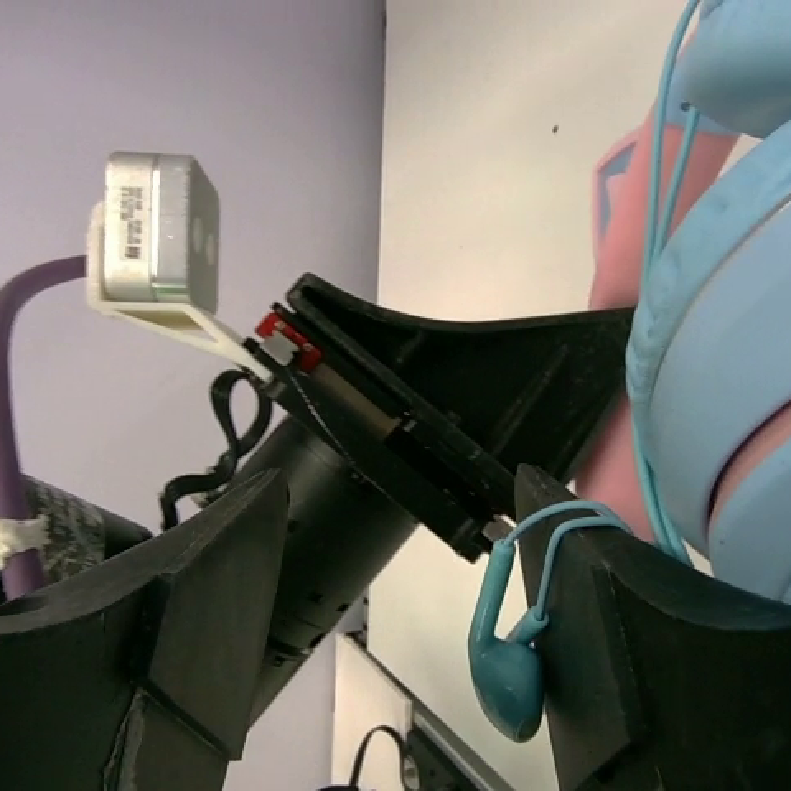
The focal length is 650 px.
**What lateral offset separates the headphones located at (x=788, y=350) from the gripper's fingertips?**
5.8 cm right

